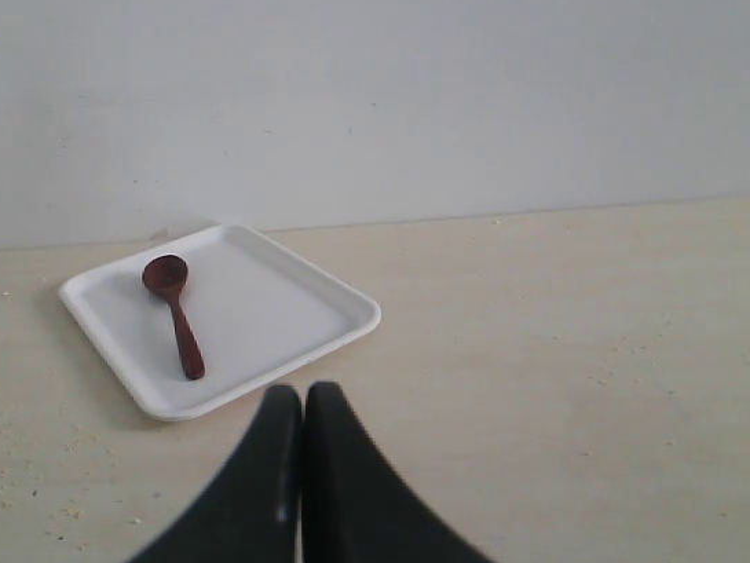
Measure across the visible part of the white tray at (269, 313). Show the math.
True size ~ 19.5 cm
Edge pixels: (106, 361), (310, 263)
Size in the image = sqrt((310 - 106)**2 + (361 - 263)**2) = 226 px
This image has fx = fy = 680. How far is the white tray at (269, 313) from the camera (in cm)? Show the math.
Depth = focal length * true size / size in the image = 680 * 19.5 / 226 = 58.7 cm
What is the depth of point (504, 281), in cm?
56.8
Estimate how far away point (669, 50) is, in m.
0.60
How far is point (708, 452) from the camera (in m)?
0.38
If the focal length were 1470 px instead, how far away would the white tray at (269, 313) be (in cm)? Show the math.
Depth = focal length * true size / size in the image = 1470 * 19.5 / 226 = 126.8 cm
